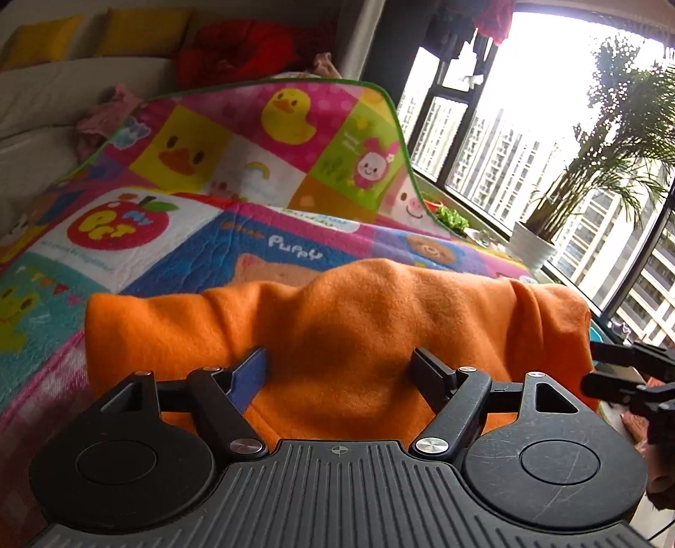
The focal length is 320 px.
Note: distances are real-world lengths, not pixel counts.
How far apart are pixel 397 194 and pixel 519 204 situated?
2060 millimetres

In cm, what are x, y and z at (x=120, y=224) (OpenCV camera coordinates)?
(-24.6, -6.1, 29.2)

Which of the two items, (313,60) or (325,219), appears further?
(313,60)

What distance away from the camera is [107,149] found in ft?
1.836

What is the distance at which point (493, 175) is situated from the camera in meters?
2.451

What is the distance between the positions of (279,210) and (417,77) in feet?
12.132

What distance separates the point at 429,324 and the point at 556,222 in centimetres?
194.4

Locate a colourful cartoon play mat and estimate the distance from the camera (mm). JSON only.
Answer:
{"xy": [177, 253], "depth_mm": 289}

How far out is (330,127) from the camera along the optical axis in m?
0.610

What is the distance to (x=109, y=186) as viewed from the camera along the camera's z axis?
39.3cm

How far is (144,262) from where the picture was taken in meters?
0.260

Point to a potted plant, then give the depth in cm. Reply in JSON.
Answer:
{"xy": [536, 249], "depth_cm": 161.2}

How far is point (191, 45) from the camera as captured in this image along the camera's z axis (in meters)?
0.881

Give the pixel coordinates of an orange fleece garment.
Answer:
(338,321)

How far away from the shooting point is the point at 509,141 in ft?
7.337

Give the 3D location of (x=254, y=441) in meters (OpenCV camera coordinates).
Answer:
(-0.019, 0.037, 0.063)

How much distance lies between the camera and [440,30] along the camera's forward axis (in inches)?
72.76

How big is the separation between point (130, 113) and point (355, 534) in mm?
879

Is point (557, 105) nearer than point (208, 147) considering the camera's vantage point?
No

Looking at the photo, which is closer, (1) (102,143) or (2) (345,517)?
(2) (345,517)
